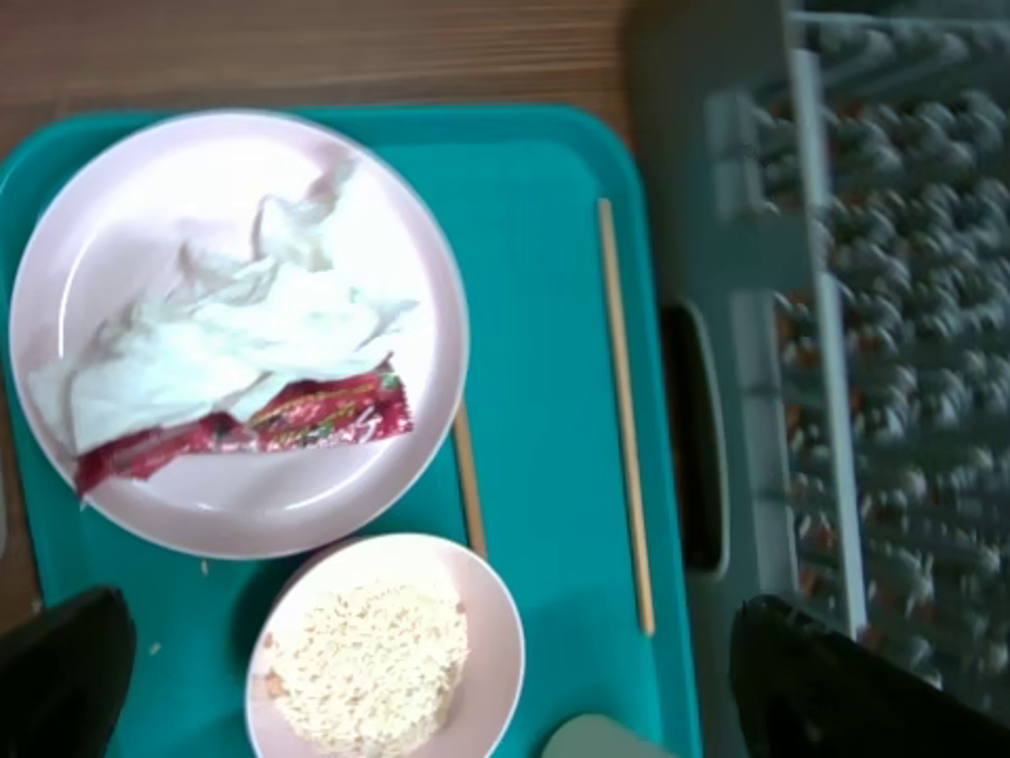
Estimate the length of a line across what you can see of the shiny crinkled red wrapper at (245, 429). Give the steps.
Actual span ~ 13.4 cm
Endpoints: (78, 463), (406, 397)
Span in pixels = sqrt((406 - 78)**2 + (463 - 397)**2) = 335 px
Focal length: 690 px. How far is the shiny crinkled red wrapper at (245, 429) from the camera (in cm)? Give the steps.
Depth = focal length * actual span / span in pixels = 690 * 13.4 / 335 = 27.6 cm
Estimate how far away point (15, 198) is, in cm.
26.6
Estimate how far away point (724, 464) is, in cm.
35.7
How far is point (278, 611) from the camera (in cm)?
27.9
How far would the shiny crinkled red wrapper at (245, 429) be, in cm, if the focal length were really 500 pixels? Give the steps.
Depth = focal length * actual span / span in pixels = 500 * 13.4 / 335 = 20.0 cm
